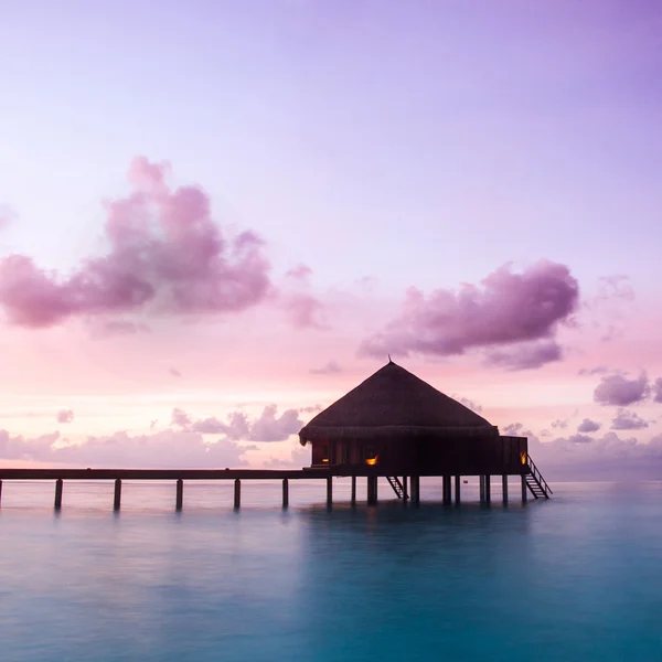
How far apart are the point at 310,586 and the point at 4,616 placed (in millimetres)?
8660

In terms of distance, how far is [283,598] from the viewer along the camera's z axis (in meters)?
22.6

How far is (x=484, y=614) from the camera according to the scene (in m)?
20.5

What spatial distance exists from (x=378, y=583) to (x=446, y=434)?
1039 inches

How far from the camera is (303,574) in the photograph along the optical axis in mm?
27234

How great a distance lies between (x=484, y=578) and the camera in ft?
87.7

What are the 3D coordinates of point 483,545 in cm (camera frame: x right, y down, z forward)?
(664, 933, 3628)

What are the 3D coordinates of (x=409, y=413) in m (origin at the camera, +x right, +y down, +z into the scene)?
(4.88, 5.09, 51.66)

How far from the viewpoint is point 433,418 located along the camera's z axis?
51.9 metres

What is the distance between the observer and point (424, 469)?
5066cm

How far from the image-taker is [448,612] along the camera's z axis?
67.7 ft

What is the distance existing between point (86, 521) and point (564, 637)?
38.3 meters

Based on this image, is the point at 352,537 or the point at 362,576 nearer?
the point at 362,576

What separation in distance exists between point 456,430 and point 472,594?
92.3 ft

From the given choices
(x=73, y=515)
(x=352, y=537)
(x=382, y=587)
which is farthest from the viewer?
(x=73, y=515)

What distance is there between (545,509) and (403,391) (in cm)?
2372

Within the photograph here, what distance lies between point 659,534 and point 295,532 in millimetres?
21748

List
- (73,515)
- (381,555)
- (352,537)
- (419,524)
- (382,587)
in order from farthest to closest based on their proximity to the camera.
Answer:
(73,515) > (419,524) > (352,537) > (381,555) > (382,587)

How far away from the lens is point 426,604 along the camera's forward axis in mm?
21828

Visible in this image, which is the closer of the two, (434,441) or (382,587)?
(382,587)

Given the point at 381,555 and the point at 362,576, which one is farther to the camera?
the point at 381,555

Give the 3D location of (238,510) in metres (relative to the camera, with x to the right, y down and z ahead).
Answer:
(-6.81, 13.25, 61.66)

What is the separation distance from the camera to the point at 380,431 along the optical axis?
50281mm
